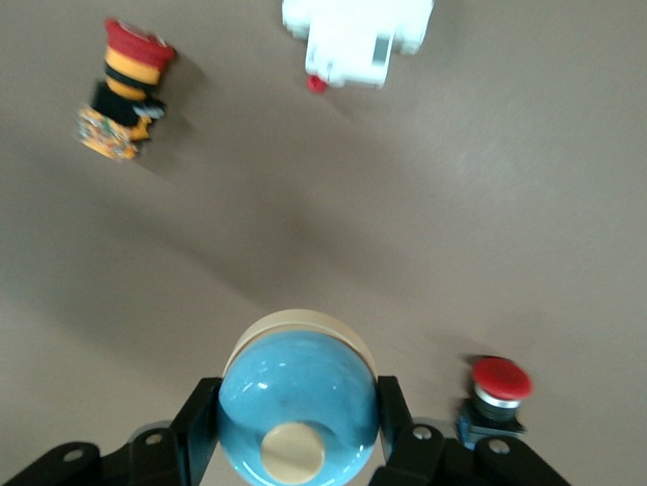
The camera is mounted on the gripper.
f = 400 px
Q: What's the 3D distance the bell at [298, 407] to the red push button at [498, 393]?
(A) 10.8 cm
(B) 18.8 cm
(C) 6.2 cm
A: B
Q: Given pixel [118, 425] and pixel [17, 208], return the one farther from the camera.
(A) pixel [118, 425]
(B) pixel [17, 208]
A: A
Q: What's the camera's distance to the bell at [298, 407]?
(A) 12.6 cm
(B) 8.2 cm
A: A
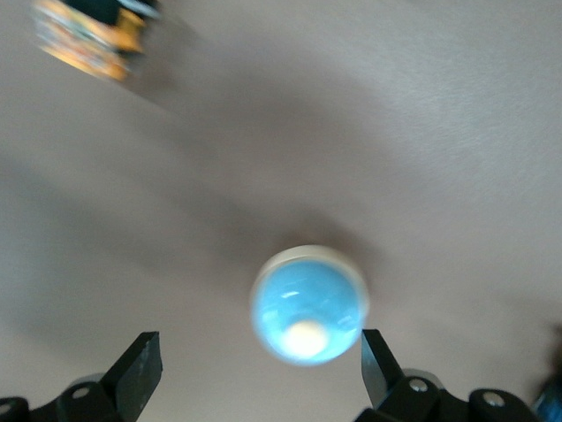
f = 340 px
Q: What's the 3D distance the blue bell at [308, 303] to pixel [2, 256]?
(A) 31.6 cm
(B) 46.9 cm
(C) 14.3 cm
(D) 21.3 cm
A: D
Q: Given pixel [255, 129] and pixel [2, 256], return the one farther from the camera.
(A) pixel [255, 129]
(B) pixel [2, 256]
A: B
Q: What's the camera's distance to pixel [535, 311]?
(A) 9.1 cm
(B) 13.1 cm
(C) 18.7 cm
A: C
